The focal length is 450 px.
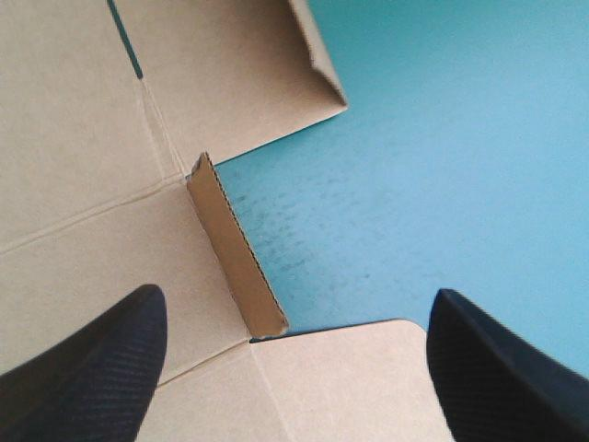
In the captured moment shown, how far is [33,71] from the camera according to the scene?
9.65 inches

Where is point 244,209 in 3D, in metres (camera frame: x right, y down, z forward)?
(-0.029, 0.006, 0.265)

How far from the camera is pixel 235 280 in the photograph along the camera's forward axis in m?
0.245

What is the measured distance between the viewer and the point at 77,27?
25.1 centimetres

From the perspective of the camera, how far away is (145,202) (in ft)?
0.832

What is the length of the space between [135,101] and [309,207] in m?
0.116

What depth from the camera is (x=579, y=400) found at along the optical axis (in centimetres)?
7.2

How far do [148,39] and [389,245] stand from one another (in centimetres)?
18.7

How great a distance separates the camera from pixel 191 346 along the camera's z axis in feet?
0.834

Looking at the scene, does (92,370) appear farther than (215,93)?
No

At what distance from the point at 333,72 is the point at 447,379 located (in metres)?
0.211

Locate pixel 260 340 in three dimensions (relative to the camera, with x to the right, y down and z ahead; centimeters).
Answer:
(-1.9, 8.1, 26.3)

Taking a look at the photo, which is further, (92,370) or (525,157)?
(525,157)

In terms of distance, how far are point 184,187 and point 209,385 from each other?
0.111 metres

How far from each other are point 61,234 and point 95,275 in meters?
0.028

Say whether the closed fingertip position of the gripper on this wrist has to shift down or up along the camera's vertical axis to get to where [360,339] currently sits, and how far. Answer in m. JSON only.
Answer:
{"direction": "down", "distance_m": 0.051}

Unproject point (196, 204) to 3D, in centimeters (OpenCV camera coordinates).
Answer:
(-5.4, 0.3, 25.6)

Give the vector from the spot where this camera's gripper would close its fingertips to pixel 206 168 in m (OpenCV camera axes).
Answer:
(-0.042, -0.047, 0.091)

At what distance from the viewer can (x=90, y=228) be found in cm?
24.7

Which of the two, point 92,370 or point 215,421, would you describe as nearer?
point 92,370

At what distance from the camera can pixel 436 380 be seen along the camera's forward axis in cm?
11.6

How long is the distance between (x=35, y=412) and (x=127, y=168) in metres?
0.201

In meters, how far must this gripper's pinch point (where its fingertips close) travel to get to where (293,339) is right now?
0.151

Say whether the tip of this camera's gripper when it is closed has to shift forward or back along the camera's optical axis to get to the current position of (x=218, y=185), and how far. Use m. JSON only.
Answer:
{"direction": "forward", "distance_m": 0.085}

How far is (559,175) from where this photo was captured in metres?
0.306
